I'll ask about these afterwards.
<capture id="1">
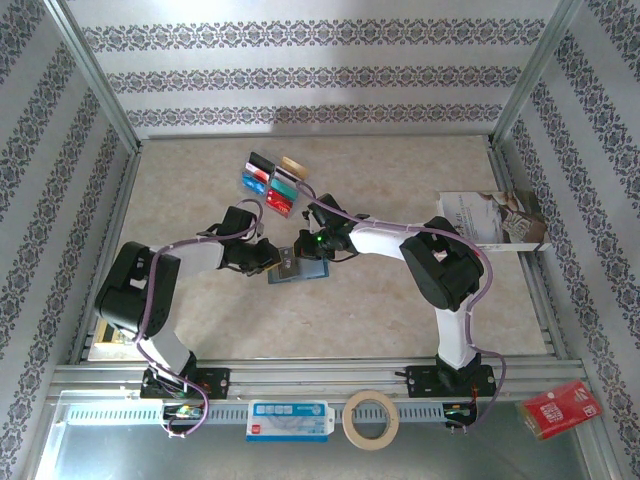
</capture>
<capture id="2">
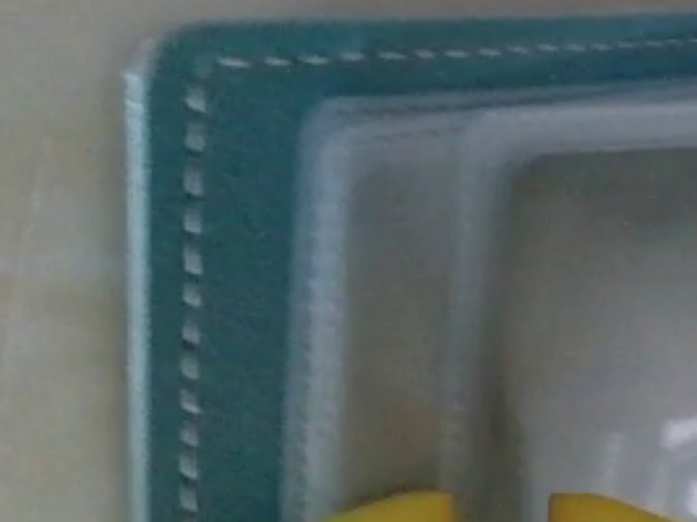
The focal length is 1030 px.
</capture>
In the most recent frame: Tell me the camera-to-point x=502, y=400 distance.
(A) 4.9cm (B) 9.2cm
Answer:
B
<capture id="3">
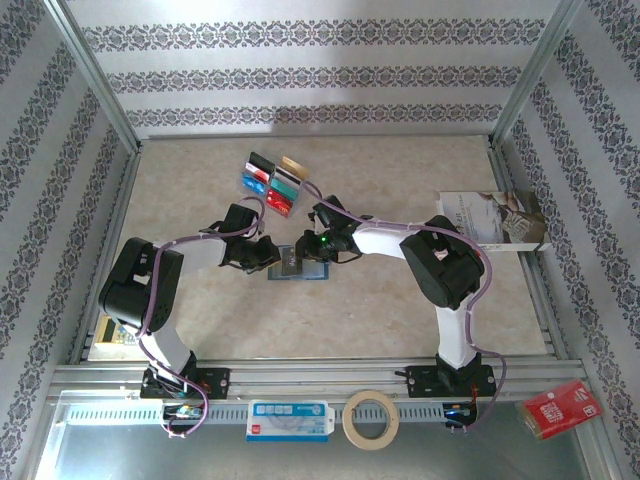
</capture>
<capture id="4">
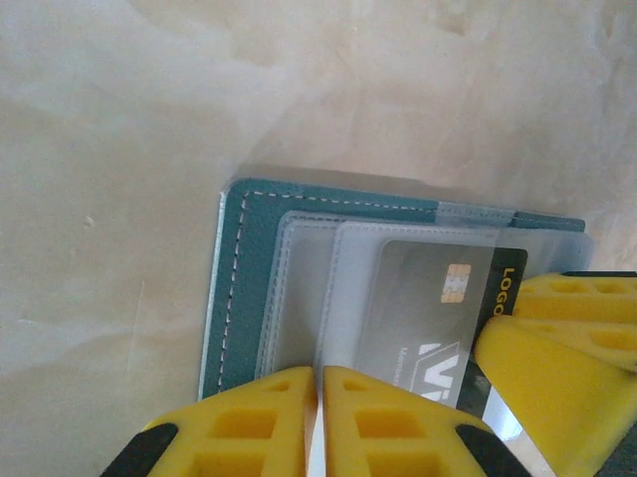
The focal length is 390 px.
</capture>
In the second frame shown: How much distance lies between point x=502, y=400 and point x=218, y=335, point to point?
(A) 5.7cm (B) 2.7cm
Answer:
B
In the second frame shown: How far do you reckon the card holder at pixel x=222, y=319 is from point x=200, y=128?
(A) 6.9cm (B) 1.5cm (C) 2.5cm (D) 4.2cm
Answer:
B
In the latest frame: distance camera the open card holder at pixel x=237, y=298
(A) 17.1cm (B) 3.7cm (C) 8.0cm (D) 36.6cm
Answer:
C
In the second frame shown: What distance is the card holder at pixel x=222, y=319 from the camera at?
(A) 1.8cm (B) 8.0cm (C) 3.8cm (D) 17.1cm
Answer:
B
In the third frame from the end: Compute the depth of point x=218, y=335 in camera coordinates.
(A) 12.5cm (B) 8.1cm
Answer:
B
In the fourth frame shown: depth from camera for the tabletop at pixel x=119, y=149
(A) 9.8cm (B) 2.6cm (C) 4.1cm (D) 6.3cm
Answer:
D
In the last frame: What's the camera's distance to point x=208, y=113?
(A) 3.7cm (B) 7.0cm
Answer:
B
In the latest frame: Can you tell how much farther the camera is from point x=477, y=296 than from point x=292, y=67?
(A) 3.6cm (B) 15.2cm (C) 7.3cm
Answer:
A
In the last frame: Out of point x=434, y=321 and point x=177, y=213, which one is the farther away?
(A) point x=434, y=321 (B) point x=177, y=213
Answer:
A
